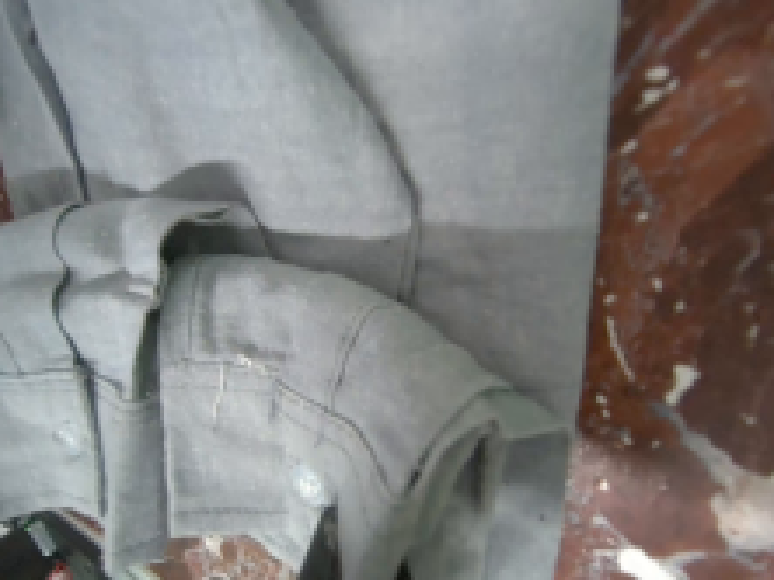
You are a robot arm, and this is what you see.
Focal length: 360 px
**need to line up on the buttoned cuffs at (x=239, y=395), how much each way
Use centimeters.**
3.1 centimetres to the left, 2.2 centimetres up.

